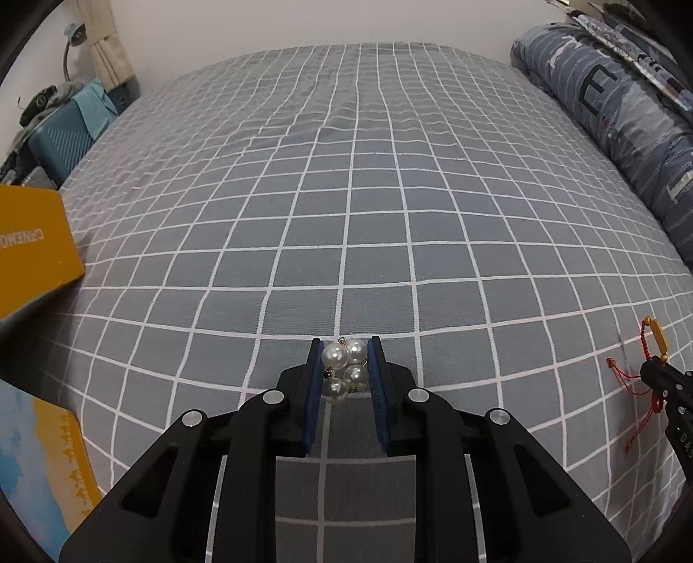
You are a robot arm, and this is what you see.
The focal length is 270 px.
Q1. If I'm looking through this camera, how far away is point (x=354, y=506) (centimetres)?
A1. 9.9

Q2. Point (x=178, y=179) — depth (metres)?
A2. 0.288

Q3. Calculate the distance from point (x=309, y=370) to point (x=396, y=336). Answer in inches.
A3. 3.1

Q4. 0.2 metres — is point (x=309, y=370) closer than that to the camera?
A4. yes

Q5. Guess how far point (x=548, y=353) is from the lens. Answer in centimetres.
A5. 13.7

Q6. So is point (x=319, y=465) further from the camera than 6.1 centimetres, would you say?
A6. yes

